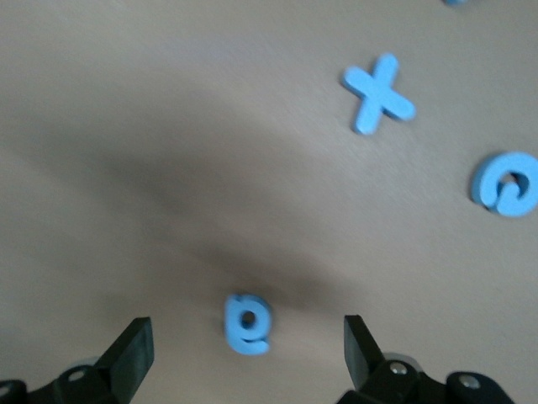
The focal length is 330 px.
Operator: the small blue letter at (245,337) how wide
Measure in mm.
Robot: 25 mm
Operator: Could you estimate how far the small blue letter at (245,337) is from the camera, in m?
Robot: 0.177 m
